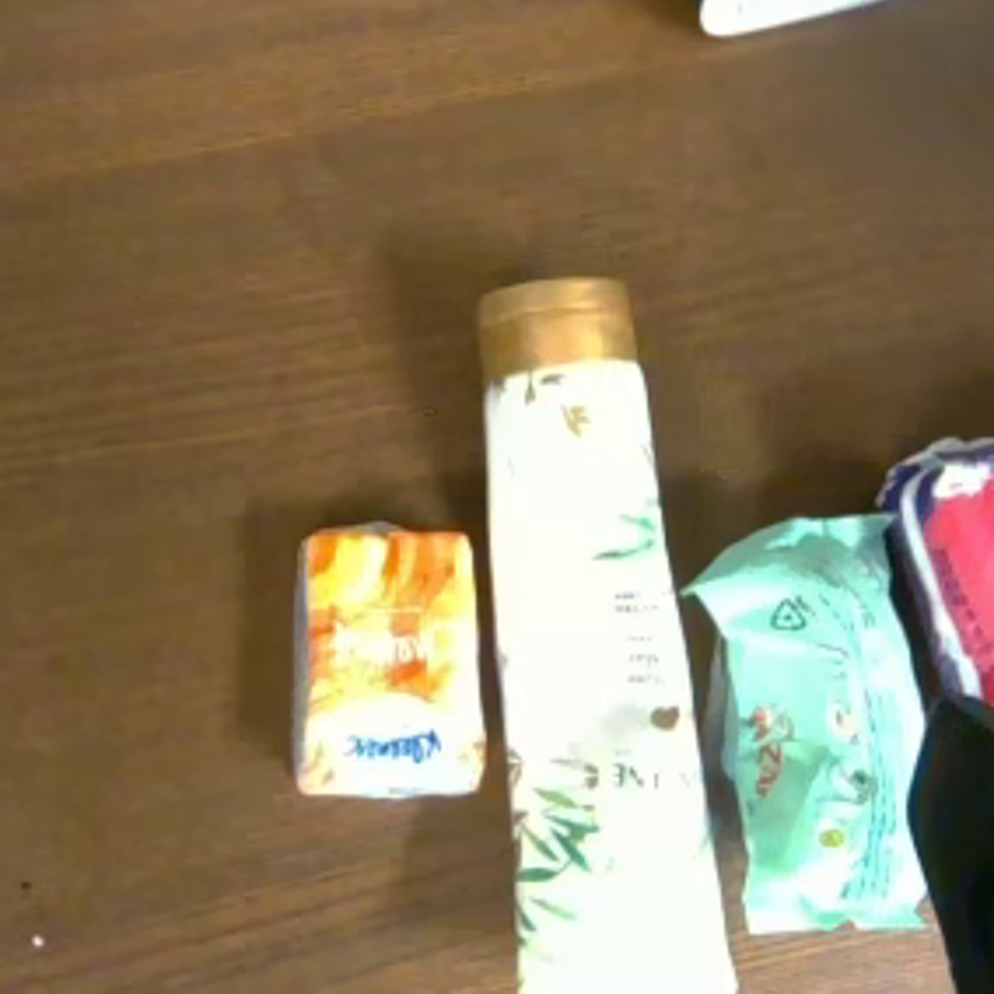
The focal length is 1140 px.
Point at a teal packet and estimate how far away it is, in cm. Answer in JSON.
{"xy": [813, 694], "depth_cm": 31.4}
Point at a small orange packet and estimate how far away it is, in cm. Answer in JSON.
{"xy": [393, 733], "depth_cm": 33.4}
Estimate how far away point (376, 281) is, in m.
0.40
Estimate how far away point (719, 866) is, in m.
0.35
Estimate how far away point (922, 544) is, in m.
0.34
